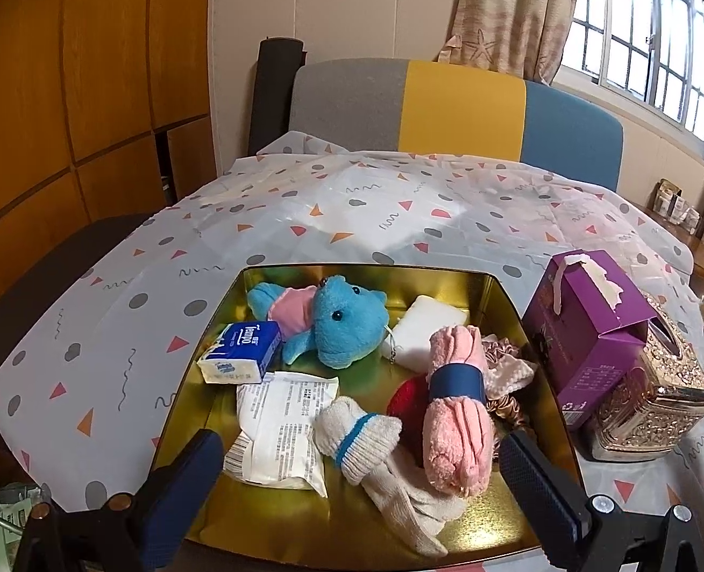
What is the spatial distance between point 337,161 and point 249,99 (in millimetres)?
772

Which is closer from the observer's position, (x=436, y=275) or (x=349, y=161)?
(x=436, y=275)

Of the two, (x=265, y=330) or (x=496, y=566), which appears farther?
(x=265, y=330)

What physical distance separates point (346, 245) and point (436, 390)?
30.2 centimetres

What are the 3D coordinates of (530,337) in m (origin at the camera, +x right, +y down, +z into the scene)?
(0.164, 0.043, 0.271)

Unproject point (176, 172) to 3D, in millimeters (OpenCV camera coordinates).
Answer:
(-709, -487, 1157)

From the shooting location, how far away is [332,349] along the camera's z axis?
265mm

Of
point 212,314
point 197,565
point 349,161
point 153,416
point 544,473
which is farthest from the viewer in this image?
point 349,161

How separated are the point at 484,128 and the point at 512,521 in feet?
3.348

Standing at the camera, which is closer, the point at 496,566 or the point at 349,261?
the point at 496,566

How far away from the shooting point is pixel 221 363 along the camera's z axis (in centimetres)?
24.3

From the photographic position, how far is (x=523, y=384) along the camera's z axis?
9.17 inches

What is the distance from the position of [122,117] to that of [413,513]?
1273mm

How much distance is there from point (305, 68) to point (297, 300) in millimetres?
1056

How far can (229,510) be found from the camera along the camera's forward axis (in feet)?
0.599

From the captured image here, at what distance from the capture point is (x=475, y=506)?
0.184 metres

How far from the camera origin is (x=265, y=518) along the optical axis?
18.0cm

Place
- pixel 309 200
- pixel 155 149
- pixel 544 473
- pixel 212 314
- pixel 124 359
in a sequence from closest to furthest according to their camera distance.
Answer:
1. pixel 544 473
2. pixel 124 359
3. pixel 212 314
4. pixel 309 200
5. pixel 155 149

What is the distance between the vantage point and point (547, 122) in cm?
82.7

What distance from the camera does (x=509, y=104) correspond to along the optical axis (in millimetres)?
842

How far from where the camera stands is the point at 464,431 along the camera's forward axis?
16.1cm

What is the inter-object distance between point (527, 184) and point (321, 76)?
744mm

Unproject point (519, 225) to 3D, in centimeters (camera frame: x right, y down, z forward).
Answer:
(36.1, -14.2, 64.6)
